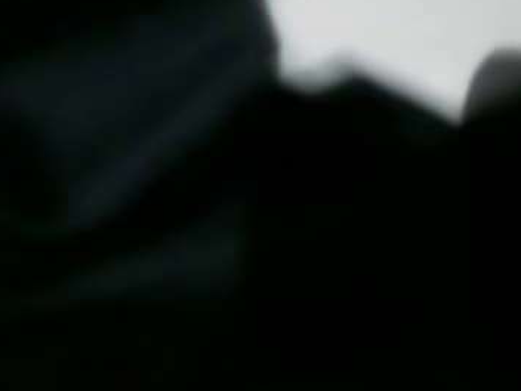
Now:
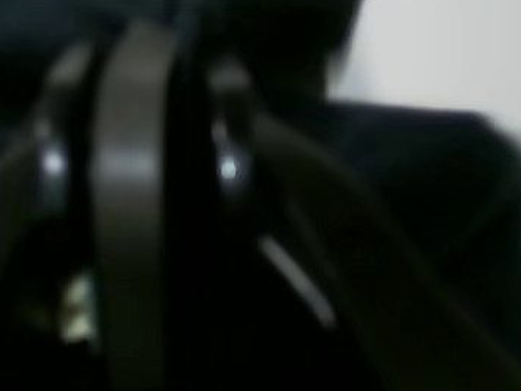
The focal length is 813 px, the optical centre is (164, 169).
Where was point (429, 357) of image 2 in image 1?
on the gripper
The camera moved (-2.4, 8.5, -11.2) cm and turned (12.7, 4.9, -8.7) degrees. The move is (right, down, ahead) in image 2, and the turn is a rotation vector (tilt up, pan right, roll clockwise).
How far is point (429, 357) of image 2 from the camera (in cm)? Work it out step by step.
Match in image 1: it moves with the camera, so can't triangulate
Estimated depth ≈ 6.8 cm
